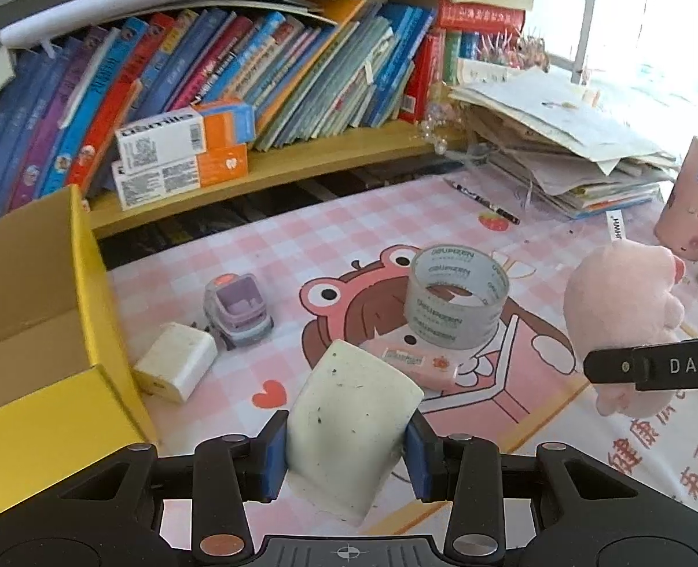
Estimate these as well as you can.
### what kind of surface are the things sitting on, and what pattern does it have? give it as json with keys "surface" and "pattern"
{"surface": "table or desk with a printed cover", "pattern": "pink and white checks with a cartoon character"}

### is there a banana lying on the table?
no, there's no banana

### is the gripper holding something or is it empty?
The gripper is closed around a whitish block.

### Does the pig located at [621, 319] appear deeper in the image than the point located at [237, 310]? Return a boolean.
False

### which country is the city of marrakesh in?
morocco

